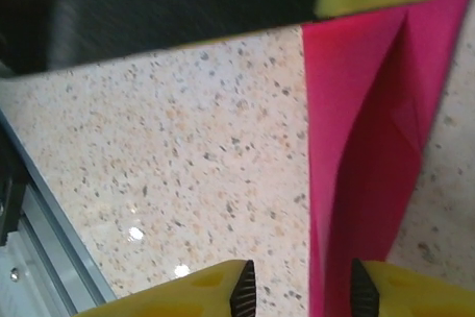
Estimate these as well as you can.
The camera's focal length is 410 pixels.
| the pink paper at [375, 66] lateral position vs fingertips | 2.0cm right |
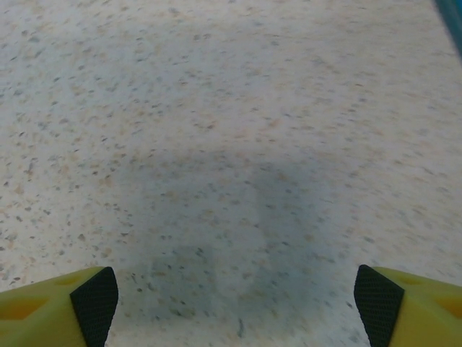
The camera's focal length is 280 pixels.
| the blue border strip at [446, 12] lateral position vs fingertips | 17.2cm right |
